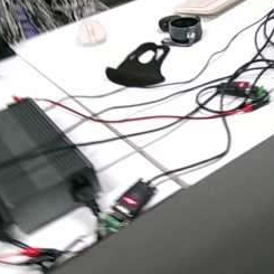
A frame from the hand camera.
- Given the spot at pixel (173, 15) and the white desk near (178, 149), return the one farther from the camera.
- The spot at pixel (173, 15)
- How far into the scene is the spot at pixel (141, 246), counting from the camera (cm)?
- 52.9 centimeters
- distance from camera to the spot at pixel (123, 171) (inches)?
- 25.9 inches
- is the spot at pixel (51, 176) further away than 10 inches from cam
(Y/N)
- Y
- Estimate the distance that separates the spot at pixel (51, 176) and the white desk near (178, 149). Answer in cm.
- 19.5 centimeters
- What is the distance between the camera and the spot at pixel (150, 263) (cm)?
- 50.5 centimeters
